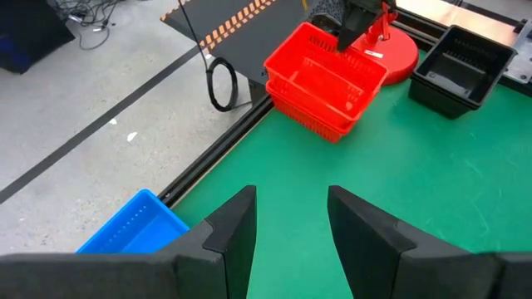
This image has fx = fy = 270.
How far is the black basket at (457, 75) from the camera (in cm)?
47.2
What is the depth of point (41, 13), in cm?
167.8
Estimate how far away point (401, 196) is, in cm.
40.2
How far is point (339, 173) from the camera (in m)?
0.425
